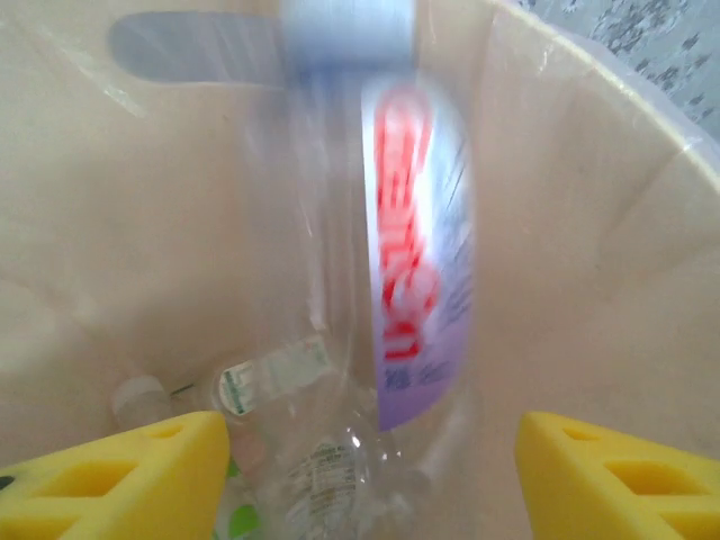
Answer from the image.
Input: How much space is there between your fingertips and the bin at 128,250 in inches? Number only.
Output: 6.3
